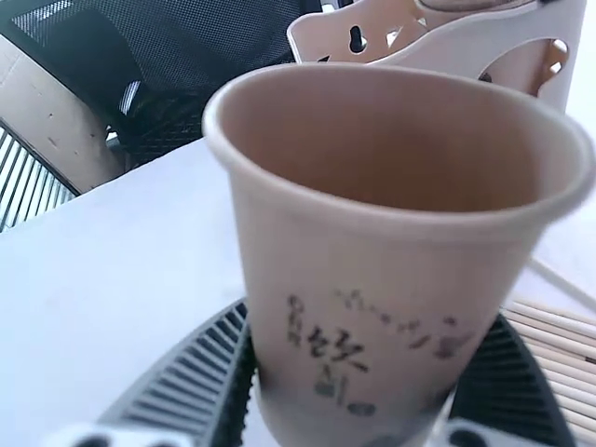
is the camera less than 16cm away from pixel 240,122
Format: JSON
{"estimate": true}
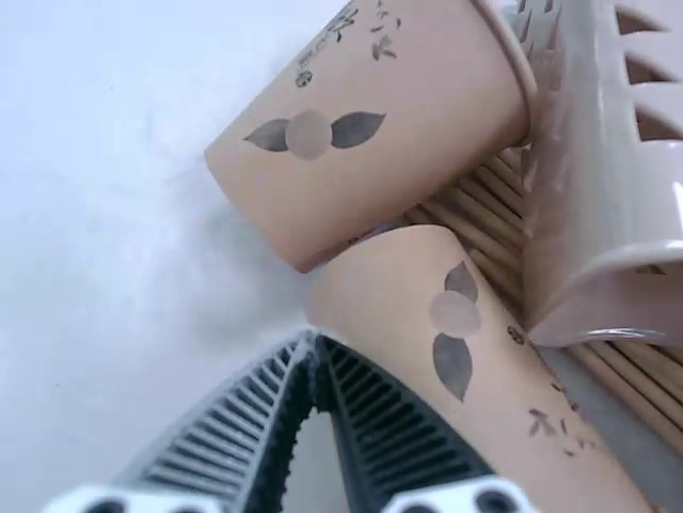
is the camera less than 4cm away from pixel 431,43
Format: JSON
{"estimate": false}
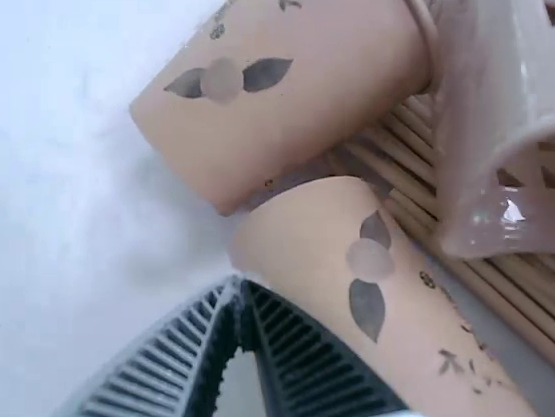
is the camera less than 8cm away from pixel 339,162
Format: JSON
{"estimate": false}
